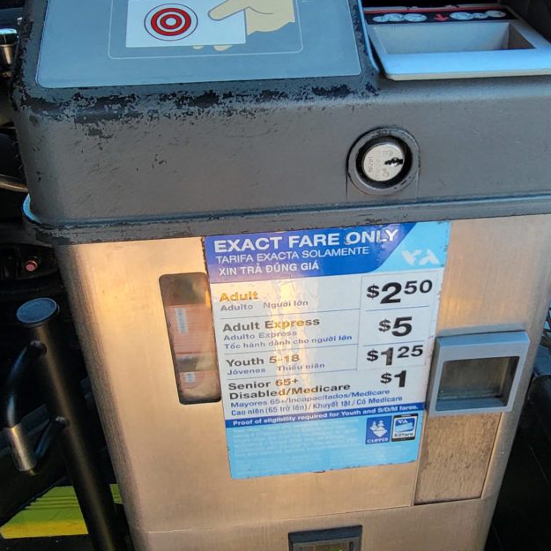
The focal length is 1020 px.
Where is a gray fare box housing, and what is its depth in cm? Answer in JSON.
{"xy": [298, 73], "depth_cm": 67.6}
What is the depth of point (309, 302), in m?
0.736
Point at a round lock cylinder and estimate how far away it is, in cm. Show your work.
Pixel: (383, 160)
Endpoints: (350, 176), (416, 144)
Apparent size = sqrt((416 - 350)^2 + (176 - 144)^2) = 73 px
Real size ≈ 4.9 cm
Distance from the camera = focal length * real size / apparent size = 1020 * 4.9 / 73 = 68.5 cm
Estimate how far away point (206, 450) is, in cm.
80.3
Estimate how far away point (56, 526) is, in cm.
111.6
